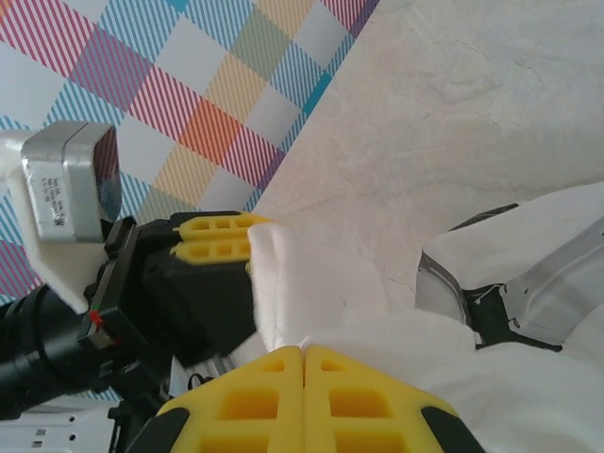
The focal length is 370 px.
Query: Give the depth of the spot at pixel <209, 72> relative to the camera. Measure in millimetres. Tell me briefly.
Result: Along the camera's viewing axis, the spot at pixel <209, 72> is 614 millimetres out.
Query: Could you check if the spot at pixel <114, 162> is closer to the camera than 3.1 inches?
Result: No
